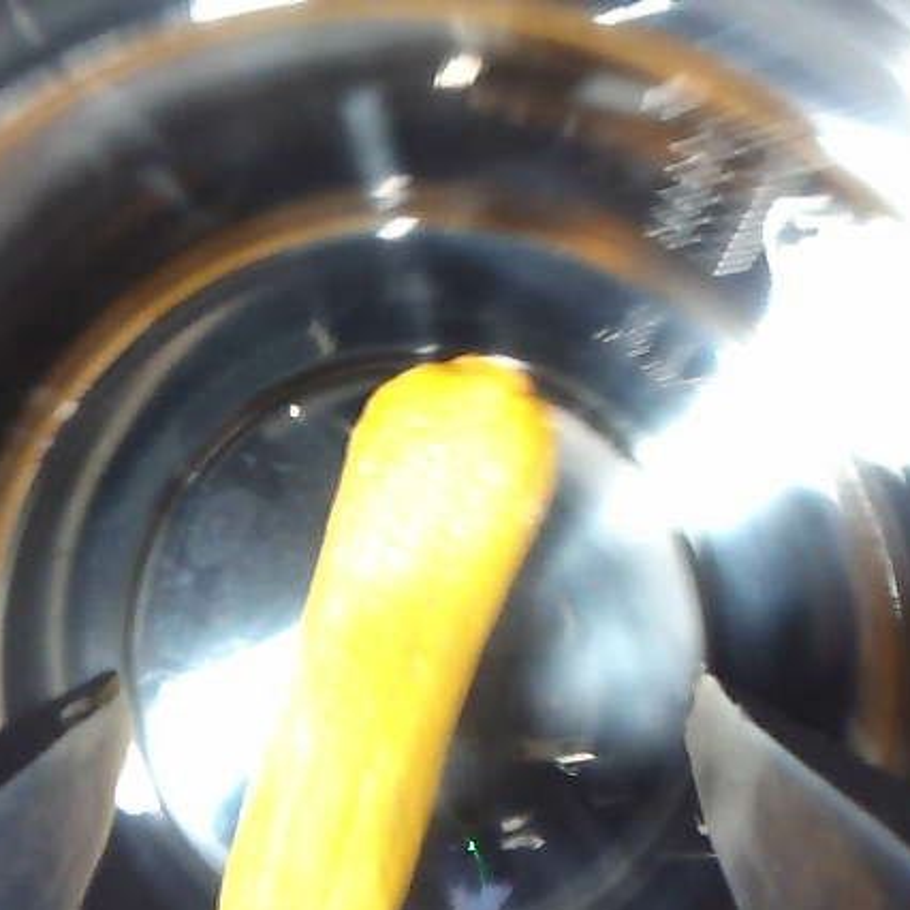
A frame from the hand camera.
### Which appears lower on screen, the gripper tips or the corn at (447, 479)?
the gripper tips

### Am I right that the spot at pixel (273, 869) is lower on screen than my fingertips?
yes

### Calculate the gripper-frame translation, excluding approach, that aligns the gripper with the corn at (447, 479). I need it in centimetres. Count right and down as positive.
[+0.7, -1.7]

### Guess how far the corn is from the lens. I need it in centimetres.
16.7

